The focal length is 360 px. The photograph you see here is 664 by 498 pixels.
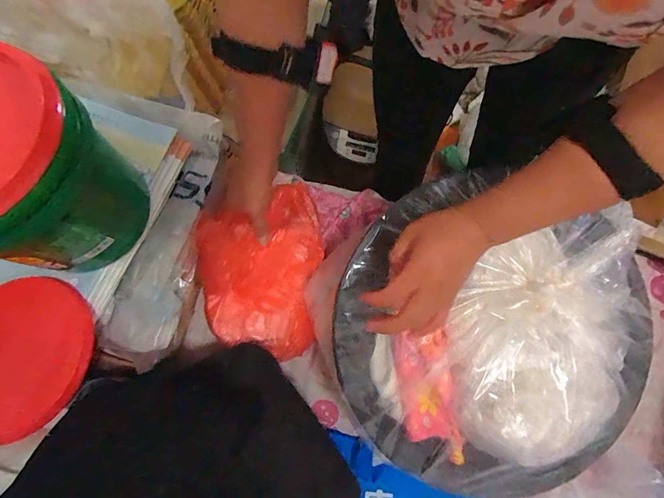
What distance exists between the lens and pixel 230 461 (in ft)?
1.46

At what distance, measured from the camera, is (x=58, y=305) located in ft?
1.76

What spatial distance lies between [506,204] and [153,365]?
45.6 centimetres

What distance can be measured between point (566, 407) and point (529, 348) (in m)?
0.07

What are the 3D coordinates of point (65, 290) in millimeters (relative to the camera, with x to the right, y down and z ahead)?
(-384, 61, 545)

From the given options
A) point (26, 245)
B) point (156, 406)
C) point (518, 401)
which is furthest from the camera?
point (156, 406)

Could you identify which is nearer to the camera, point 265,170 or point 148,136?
point 265,170

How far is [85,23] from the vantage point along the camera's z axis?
19.74 inches

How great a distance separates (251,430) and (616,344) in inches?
18.36

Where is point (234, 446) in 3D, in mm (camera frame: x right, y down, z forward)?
(-120, 246, 457)

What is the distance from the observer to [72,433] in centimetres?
41.8

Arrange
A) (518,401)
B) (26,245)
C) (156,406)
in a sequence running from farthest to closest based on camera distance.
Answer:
1. (156,406)
2. (518,401)
3. (26,245)

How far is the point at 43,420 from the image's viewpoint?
520mm

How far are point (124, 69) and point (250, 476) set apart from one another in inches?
23.81

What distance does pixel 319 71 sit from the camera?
413 millimetres

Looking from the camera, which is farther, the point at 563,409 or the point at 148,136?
the point at 148,136

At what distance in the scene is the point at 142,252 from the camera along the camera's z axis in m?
0.50

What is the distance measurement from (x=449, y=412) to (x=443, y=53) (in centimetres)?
41.8

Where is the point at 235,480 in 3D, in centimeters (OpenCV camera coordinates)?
(-11.3, 27.4, 43.3)

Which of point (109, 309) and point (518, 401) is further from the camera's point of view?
point (109, 309)

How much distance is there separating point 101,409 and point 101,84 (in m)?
0.47

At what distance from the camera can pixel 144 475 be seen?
16.59 inches

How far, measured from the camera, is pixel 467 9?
0.855 ft
